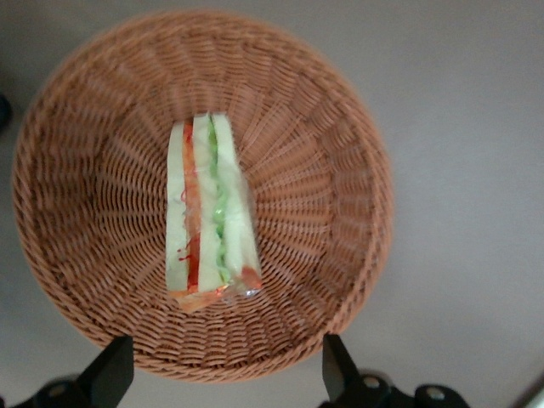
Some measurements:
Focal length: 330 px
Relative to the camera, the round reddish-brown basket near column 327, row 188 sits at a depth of 29.3 centimeters.
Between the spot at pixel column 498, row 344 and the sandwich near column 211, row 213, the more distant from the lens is the spot at pixel column 498, row 344.
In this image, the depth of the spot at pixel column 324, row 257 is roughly 30.2 centimeters.
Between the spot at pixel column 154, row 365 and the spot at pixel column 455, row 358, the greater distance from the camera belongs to the spot at pixel column 455, row 358.
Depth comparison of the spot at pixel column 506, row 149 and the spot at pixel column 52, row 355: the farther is the spot at pixel column 52, row 355.
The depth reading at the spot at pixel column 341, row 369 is 11.4 centimeters.
